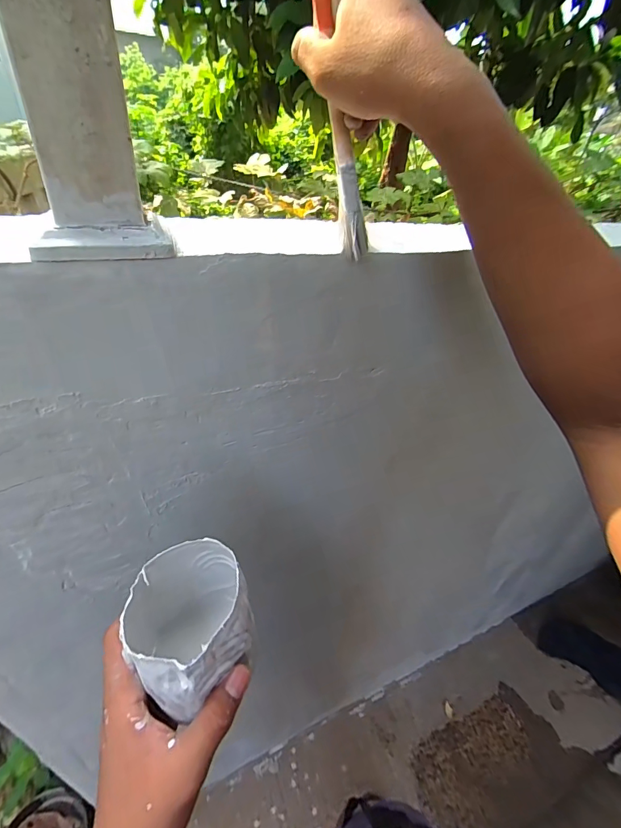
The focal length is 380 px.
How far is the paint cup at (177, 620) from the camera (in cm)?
28.9
